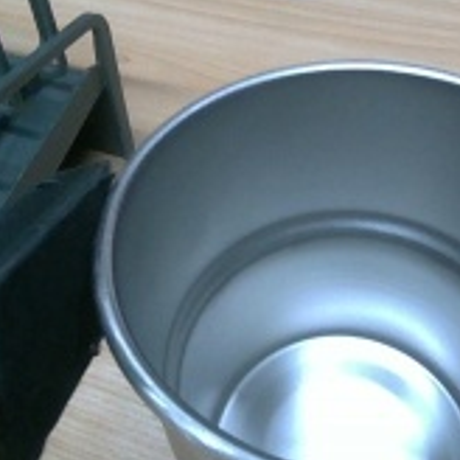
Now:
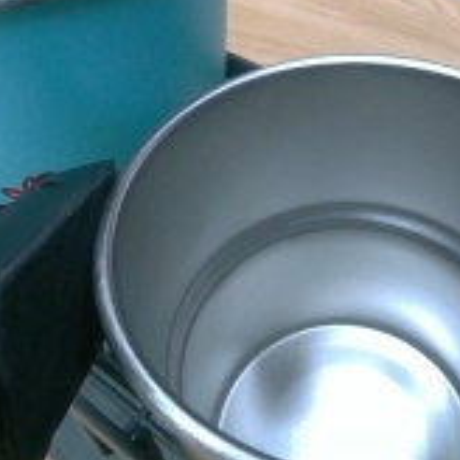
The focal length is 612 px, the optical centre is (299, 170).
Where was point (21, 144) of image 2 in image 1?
out of view
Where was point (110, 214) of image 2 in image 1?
on the gripper
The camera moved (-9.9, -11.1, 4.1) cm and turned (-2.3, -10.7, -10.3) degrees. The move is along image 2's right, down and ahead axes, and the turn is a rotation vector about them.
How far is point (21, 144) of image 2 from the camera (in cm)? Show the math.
Same point in image 1: out of view, so can't triangulate
Estimated depth ≈ 10.0 cm
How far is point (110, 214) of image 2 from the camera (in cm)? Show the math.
Same point in image 1: it moves with the camera, so can't triangulate
Estimated depth ≈ 8.1 cm
